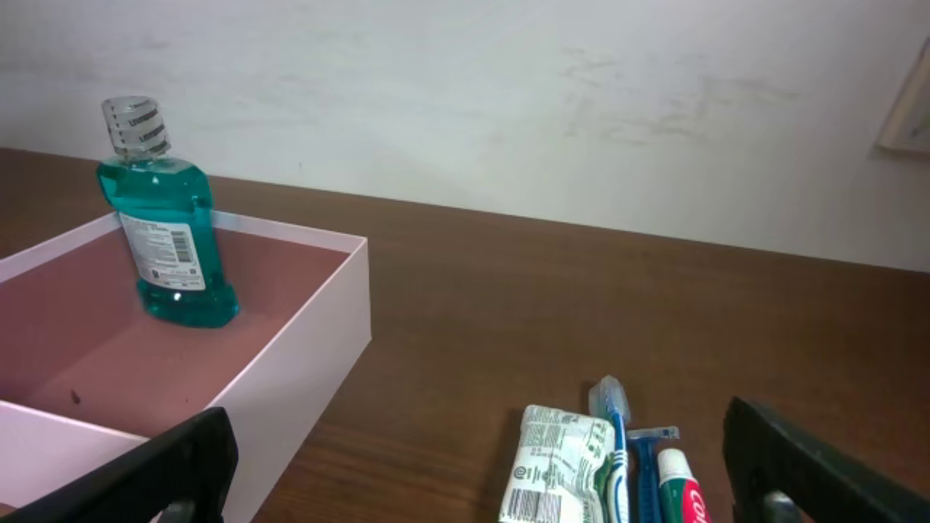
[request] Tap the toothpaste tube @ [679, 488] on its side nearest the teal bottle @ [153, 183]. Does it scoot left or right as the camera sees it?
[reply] right
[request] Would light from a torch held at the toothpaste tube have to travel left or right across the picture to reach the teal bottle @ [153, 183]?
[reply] left
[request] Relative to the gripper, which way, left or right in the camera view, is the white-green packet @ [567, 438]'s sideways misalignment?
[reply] right
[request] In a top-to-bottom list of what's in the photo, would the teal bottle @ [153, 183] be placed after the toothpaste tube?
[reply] no
